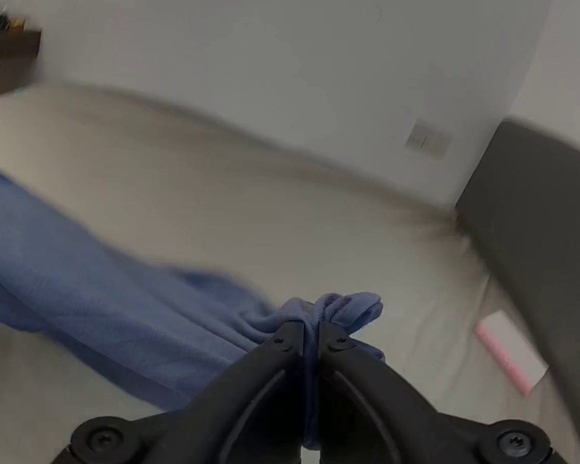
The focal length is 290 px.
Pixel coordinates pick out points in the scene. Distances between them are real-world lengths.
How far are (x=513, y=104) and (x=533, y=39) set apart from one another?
32.0 cm

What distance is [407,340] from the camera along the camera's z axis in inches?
18.86

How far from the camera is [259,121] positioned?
42.51 inches

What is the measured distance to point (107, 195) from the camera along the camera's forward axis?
0.539 metres

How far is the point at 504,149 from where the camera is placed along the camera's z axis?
33.62 inches

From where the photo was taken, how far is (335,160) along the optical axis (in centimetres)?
112.9

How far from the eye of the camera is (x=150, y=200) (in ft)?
1.898

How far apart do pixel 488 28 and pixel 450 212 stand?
81.0 cm

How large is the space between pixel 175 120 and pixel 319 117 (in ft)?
1.819

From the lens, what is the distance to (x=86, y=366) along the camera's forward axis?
0.903 feet

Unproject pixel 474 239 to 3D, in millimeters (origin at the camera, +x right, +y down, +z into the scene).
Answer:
(683, 41, 926)

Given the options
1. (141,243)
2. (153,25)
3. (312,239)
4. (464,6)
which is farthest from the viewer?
(153,25)

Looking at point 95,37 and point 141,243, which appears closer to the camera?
point 141,243

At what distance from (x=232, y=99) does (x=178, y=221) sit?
0.690 m

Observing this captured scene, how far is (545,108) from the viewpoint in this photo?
2.297 feet

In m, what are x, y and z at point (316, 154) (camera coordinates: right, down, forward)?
(0.104, -0.309, 1.127)

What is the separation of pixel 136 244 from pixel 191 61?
0.861 m

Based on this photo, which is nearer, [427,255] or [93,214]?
[93,214]

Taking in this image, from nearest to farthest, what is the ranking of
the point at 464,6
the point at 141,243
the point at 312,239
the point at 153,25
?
the point at 141,243 < the point at 312,239 < the point at 464,6 < the point at 153,25

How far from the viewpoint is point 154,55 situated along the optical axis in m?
0.960

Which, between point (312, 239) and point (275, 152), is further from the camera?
point (275, 152)

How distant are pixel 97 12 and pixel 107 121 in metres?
0.657

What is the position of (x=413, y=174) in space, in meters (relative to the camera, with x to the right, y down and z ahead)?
(0.518, -0.236, 1.120)
